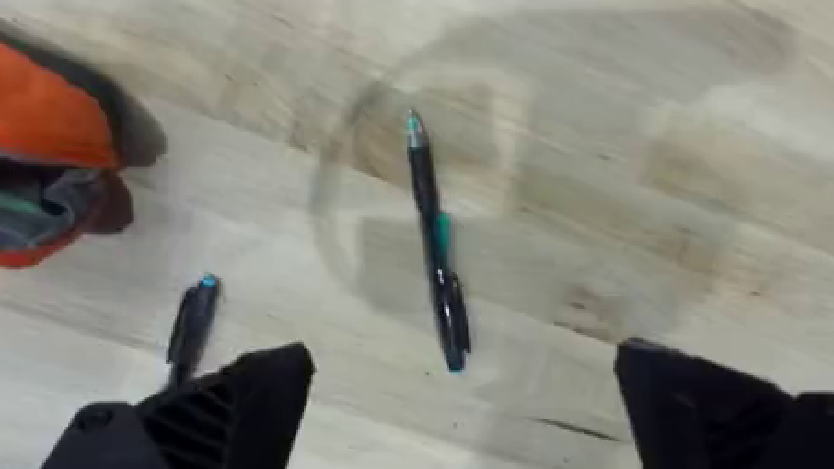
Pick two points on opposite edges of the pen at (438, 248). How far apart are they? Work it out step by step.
Physical size: about 14.3 cm
Edges: (414, 110), (460, 369)
Apparent size = sqrt((460 - 414)^2 + (369 - 110)^2) = 263 px
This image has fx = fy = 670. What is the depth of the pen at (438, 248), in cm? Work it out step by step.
Distance from the camera = focal length * physical size / apparent size = 670 * 14.3 / 263 = 36.4 cm
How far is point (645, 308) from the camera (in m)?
0.39
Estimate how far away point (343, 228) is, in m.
0.36
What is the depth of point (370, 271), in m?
0.37
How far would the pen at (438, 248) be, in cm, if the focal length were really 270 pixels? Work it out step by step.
Distance from the camera = focal length * physical size / apparent size = 270 * 14.3 / 263 = 14.7 cm
